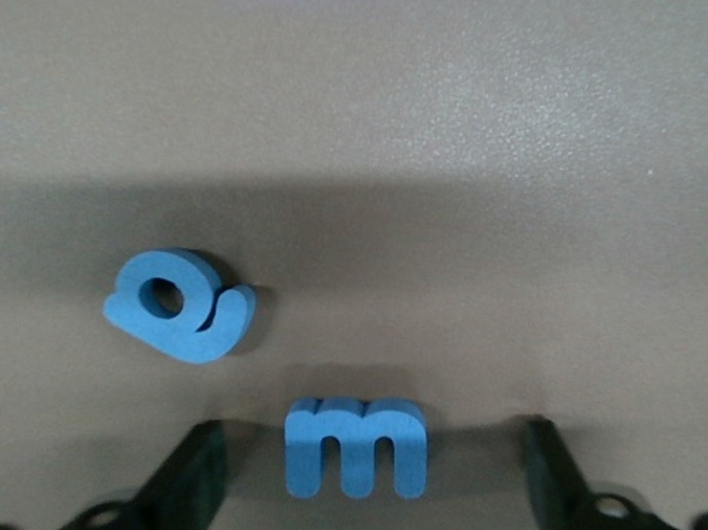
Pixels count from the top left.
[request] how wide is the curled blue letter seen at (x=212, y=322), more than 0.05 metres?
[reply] no
